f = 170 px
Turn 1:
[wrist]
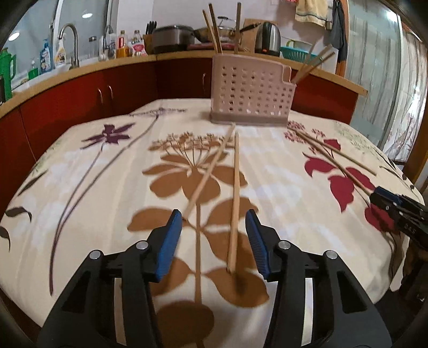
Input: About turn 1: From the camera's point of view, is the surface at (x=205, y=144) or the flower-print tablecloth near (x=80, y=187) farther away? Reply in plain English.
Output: Between the flower-print tablecloth near (x=80, y=187) and the surface at (x=205, y=144), the one lying at greater depth is the surface at (x=205, y=144).
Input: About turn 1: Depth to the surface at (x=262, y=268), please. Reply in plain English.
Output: The distance from the camera to the surface at (x=262, y=268) comes out to 2.8 in.
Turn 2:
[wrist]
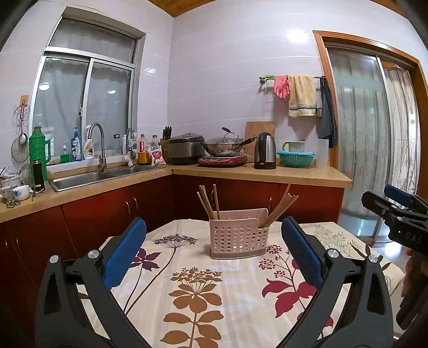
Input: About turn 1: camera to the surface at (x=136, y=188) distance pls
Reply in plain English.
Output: As far as I can tell, the surface at (x=136, y=188) is 7.0 in from the camera.
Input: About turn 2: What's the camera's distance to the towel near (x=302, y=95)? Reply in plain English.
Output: The distance from the camera to the towel near (x=302, y=95) is 41.1 in.
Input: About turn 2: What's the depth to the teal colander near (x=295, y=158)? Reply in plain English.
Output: The teal colander near (x=295, y=158) has a depth from the camera of 39.7 in.
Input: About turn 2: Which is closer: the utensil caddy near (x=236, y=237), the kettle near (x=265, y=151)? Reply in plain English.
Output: Measured from the camera, the closer of the utensil caddy near (x=236, y=237) and the kettle near (x=265, y=151) is the utensil caddy.
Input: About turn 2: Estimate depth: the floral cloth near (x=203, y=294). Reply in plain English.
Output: The distance from the camera to the floral cloth near (x=203, y=294) comes out to 12.8 in.
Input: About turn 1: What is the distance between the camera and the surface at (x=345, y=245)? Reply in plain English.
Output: From the lens, the surface at (x=345, y=245) is about 4.8 in away.
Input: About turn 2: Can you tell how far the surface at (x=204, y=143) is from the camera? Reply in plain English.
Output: The distance from the camera to the surface at (x=204, y=143) comes out to 47.6 in.
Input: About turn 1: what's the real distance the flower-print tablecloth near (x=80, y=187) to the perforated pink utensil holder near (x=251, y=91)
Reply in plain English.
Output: As the crow flies, the flower-print tablecloth near (x=80, y=187) to the perforated pink utensil holder near (x=251, y=91) is 13.2 in.
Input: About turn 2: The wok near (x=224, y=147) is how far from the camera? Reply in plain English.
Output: The camera sees the wok near (x=224, y=147) at a depth of 45.6 in.
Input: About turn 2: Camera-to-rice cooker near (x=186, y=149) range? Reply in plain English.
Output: The distance from the camera to the rice cooker near (x=186, y=149) is 48.7 in.
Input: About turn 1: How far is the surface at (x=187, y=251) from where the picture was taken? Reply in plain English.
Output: Relative to the camera, the surface at (x=187, y=251) sits at a depth of 4.9 in.
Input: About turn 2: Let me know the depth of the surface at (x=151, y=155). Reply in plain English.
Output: The surface at (x=151, y=155) appears at a camera distance of 51.1 in.
